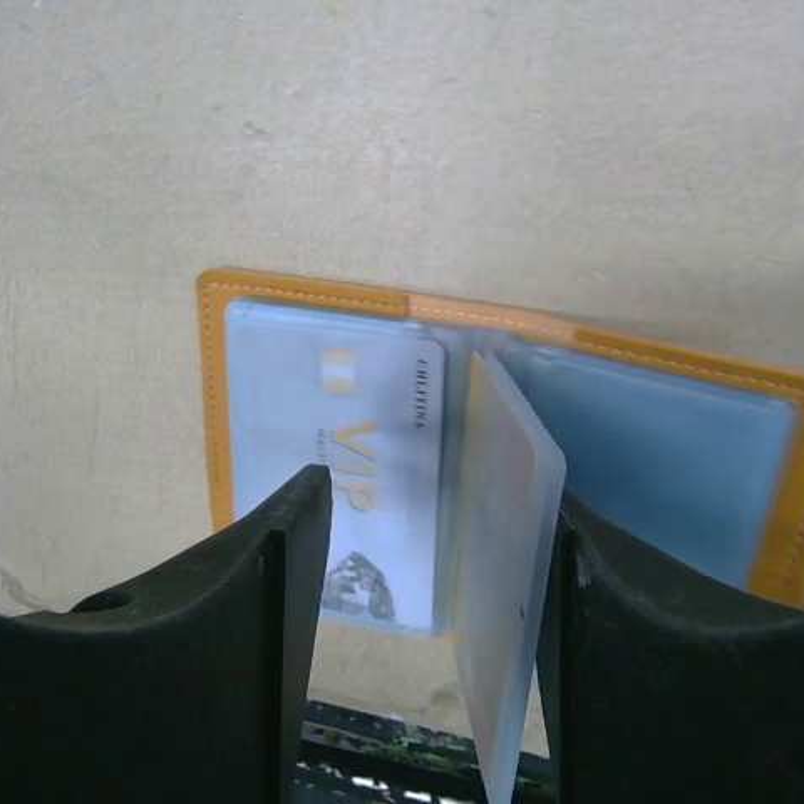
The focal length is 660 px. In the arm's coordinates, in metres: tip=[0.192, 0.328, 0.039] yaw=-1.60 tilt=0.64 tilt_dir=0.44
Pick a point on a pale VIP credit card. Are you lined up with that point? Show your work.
Pale VIP credit card: at (359, 453)
Going straight down, the gripper lands at: (450, 447)
Offset right in the picture: about -0.025 m
Offset up in the picture: about -0.005 m
Picture right, in the arm's axes = (cos(yaw), sin(yaw)) = (cos(-1.60), sin(-1.60)) = (-0.029, -1.000)
Picture up, in the arm's axes = (-sin(yaw), cos(yaw)) = (1.000, -0.029)
Move = offset right * picture right + offset up * picture up = -0.025 * (-0.029, -1.000) + (-0.005) * (1.000, -0.029) = (-0.004, 0.025) m
Target = tip + move = (0.192, 0.328) + (-0.004, 0.025) = (0.188, 0.353) m
Length of the move = sqrt((-0.004)^2 + 0.025^2) = 0.025 m
Lined up (within 0.02 m)? 0.025 >= 0.02, so no
